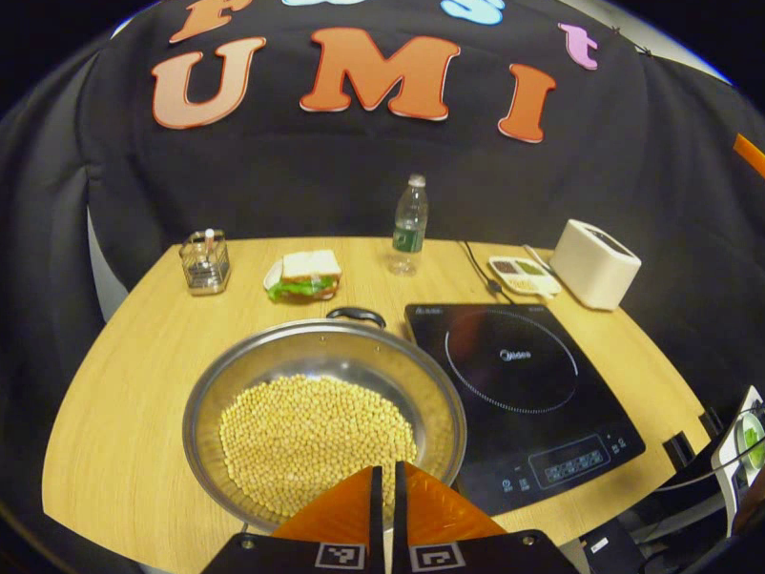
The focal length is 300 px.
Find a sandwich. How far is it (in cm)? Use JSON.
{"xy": [310, 276], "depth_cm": 42.8}
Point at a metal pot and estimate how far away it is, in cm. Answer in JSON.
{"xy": [353, 352], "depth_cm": 30.4}
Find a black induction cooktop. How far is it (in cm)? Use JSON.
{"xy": [552, 431], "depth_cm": 24.0}
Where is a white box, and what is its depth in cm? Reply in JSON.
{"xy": [594, 264], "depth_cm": 43.2}
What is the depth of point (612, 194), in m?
0.575
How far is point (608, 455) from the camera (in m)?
0.213
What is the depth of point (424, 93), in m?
0.481
